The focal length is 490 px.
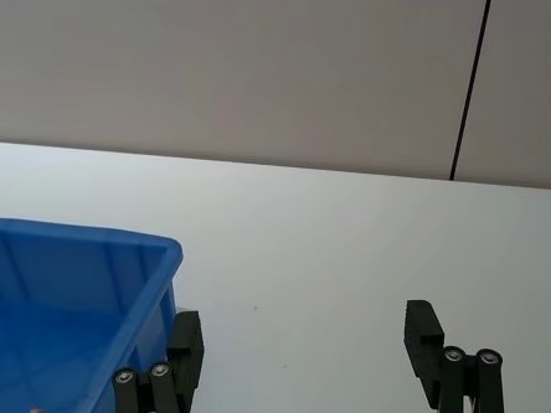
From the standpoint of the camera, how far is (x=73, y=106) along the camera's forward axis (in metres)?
0.56

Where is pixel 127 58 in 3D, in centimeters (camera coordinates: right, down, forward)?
(-15.7, -15.7, 51.7)

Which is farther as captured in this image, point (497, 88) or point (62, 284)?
point (497, 88)

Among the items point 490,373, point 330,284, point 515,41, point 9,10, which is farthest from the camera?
point 9,10

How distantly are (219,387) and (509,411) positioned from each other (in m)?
0.18

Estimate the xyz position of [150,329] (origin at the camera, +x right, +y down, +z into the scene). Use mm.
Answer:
(-74, 73, 294)

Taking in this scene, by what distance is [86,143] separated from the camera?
1.919 ft

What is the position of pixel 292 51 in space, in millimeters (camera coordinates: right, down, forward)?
(17, -154, 480)

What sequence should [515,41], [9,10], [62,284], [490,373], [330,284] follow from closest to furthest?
[490,373] → [62,284] → [330,284] → [515,41] → [9,10]

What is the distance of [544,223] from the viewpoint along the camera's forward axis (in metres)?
0.45

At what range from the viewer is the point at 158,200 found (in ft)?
1.61

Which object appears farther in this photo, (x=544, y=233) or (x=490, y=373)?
(x=544, y=233)

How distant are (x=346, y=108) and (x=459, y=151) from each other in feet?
0.42

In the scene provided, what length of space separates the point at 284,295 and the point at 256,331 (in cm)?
4.2

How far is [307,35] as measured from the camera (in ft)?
1.54

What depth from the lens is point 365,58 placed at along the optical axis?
47.1cm

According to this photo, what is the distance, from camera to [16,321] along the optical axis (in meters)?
0.35

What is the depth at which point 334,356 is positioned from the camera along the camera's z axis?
0.34 m

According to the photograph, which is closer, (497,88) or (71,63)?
(497,88)

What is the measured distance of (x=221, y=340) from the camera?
0.35 meters

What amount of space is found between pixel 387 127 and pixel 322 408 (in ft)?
0.99

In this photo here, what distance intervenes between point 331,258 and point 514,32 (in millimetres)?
264

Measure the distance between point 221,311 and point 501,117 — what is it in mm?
332
